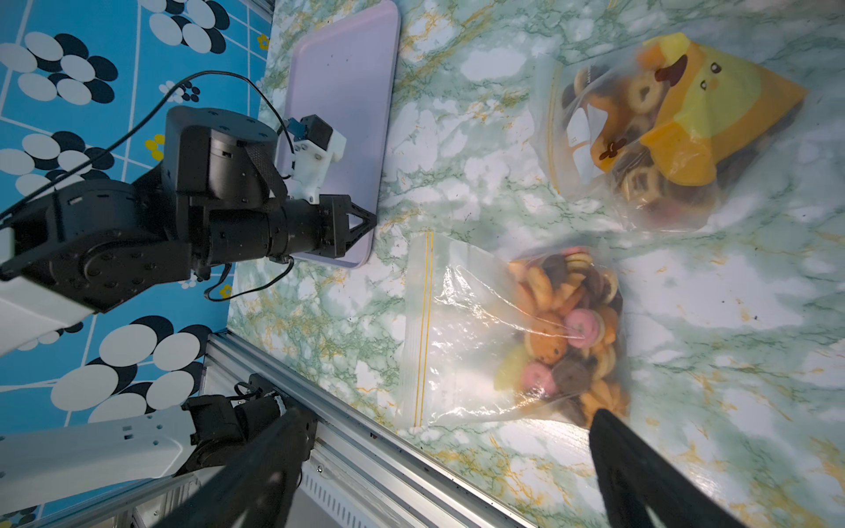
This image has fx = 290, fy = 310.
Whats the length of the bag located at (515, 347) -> About 0.23 meters, I think.
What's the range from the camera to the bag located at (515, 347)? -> Its depth is about 0.30 meters.
